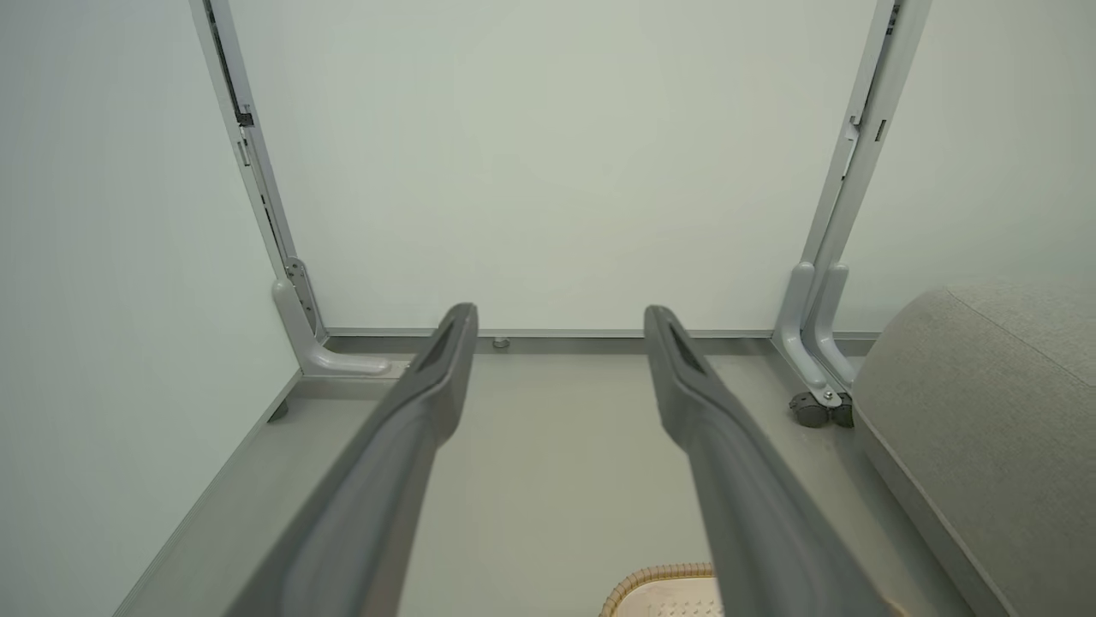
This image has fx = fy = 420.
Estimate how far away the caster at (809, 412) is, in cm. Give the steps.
True size ~ 6.9 cm
Opposite edges: (792, 397), (823, 424)
Apparent size = sqrt((823 - 792)**2 + (424 - 397)**2) = 41 px
Distance = focal length * true size / apparent size = 420 * 6.9 / 41 = 70.7 cm
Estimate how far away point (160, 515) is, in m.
0.460
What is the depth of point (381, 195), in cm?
72.1
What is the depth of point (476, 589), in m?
0.521
